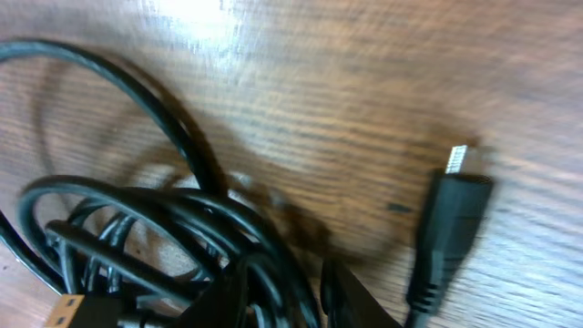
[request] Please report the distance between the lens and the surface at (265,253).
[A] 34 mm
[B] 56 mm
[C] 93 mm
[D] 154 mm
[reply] C
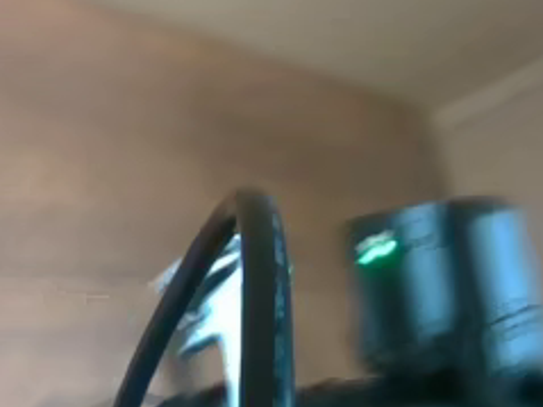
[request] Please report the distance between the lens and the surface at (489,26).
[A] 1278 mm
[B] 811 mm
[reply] B
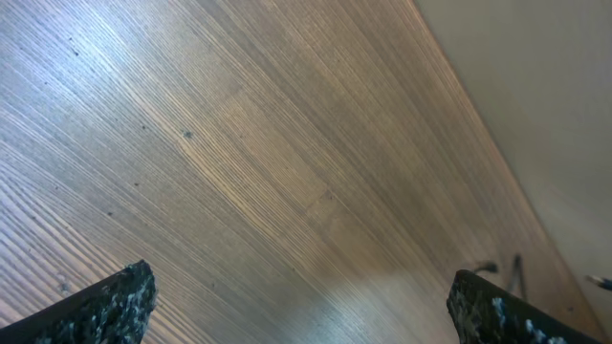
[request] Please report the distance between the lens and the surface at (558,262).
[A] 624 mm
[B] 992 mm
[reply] A
